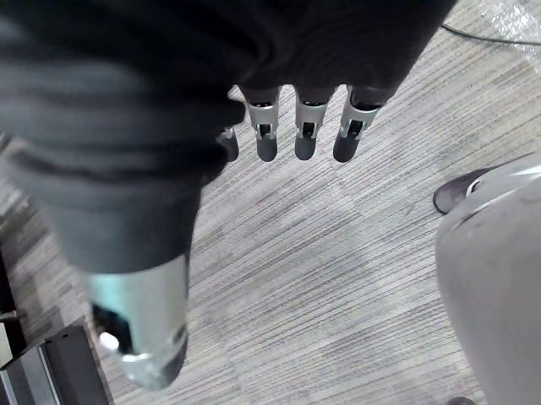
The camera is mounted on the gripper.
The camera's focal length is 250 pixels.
From the viewpoint of this shot, is the point at <148, 170> under 4 centimetres away? Answer yes or no. Answer: no
Work out how far the point at <242, 337> is from the camera's viewpoint. Measure in cm. A rough figure will do. Use a full sentence. Answer: The camera is separated from the point at <242, 337> by 63 centimetres.
Which would the camera see as farther away: the point at <204, 268> or the point at <467, 271>? Use a full sentence. Answer: Between the point at <467, 271> and the point at <204, 268>, the one that lies farther from the camera is the point at <204, 268>.
